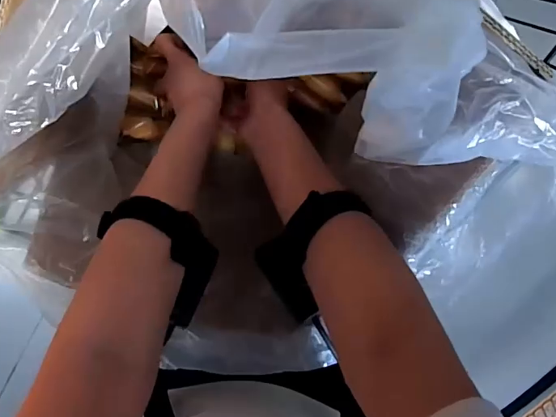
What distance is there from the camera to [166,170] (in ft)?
1.109

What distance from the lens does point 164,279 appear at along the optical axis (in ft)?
0.974

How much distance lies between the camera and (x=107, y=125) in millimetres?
444

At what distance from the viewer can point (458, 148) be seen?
0.873ft

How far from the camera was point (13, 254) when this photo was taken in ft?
1.135

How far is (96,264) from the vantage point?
0.901 ft

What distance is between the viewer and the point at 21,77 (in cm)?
21.1
